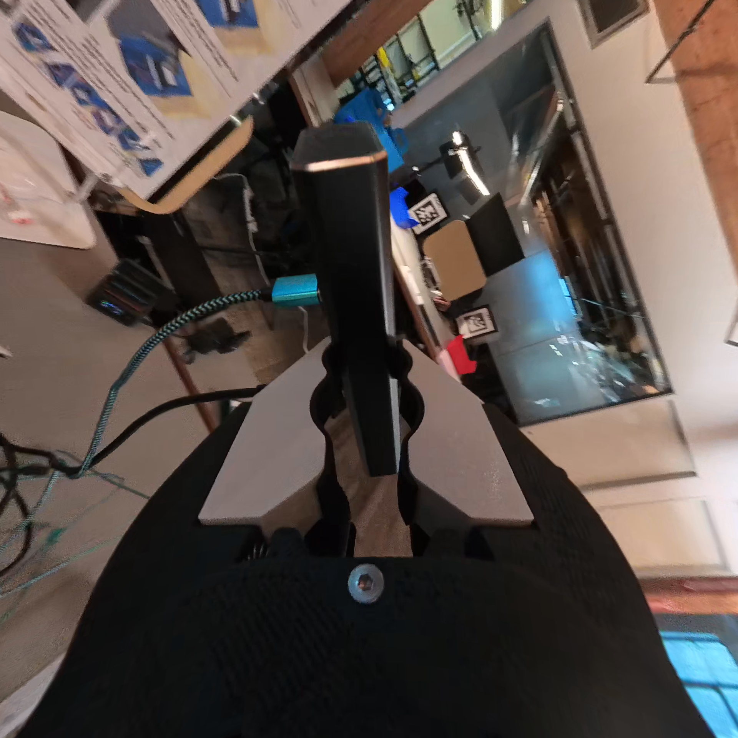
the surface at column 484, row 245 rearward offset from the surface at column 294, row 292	131.5 centimetres
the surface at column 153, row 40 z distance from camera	37.7 centimetres
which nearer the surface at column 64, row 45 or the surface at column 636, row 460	The surface at column 64, row 45
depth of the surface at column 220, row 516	6.4 centimetres
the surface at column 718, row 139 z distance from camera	251.4 centimetres
